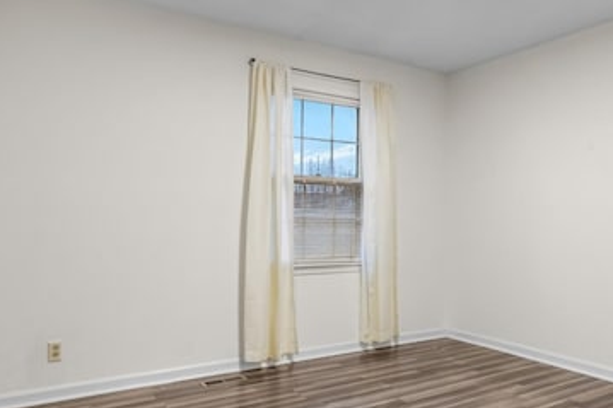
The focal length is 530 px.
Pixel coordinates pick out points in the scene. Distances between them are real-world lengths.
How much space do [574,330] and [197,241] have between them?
2919mm

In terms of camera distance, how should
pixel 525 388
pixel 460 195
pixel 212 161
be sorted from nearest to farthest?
1. pixel 525 388
2. pixel 212 161
3. pixel 460 195

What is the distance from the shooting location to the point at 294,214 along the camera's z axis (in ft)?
14.3

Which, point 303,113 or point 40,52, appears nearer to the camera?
point 40,52

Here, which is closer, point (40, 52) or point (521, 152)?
point (40, 52)

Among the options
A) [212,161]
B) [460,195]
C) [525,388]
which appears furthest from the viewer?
[460,195]

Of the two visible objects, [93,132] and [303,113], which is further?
[303,113]

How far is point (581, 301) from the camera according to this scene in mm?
3757

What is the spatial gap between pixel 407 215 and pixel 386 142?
74 centimetres

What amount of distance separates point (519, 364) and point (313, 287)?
1779 millimetres

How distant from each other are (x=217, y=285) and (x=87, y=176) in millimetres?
1141

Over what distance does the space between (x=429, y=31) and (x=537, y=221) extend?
69.8 inches

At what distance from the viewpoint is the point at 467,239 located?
487cm

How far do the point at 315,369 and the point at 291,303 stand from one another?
539 mm

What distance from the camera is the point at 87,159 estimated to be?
3618 mm

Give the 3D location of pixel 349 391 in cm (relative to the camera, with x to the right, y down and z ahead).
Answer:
(29, 125, 346)

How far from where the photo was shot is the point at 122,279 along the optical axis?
145 inches

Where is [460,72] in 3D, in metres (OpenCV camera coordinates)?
(1.52, -1.29, 5.04)

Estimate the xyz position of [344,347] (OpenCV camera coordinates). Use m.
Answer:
(0.34, 1.24, 4.49)

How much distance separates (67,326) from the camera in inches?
138

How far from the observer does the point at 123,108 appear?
3732 millimetres

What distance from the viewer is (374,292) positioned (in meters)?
4.57

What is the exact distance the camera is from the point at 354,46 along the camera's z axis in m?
4.50
